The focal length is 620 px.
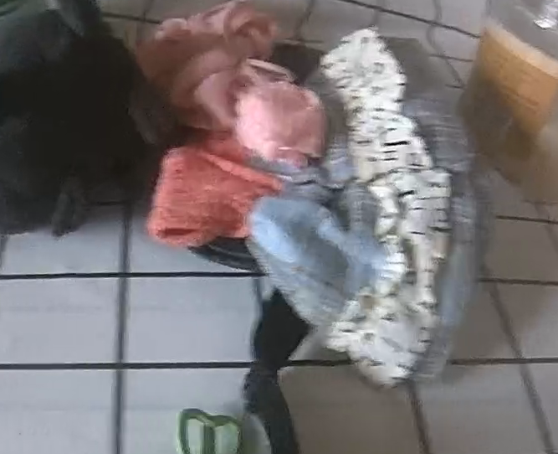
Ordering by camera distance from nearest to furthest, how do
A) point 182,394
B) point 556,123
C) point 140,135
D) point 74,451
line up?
1. point 74,451
2. point 182,394
3. point 140,135
4. point 556,123

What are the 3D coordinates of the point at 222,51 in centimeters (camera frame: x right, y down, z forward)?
(-2.0, -6.8, 23.6)

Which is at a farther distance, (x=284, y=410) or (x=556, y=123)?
(x=556, y=123)

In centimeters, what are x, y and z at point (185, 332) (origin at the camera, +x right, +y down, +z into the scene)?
(-3.1, 3.5, 20.3)

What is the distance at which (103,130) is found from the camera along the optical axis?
20.2 centimetres

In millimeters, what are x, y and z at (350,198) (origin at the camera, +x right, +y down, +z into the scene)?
(23, -9, 198)

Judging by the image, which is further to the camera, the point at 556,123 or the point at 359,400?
the point at 556,123

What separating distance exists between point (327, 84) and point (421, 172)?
0.183 ft

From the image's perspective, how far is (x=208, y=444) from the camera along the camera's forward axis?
17.1 cm

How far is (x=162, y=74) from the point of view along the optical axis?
0.24m

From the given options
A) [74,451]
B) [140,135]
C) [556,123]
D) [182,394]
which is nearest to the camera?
[74,451]

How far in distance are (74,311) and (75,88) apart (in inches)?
2.93

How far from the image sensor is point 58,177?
0.20 metres

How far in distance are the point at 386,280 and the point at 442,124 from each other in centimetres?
5.7

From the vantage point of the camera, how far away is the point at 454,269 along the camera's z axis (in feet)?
0.62

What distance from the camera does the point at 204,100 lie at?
0.729 feet

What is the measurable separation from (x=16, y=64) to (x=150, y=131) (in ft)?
0.17

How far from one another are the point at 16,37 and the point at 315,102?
10.2 centimetres

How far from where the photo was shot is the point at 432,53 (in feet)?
1.26

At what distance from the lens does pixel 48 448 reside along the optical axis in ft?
0.54

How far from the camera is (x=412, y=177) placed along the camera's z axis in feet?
0.64

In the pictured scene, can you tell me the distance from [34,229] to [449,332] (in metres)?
0.15
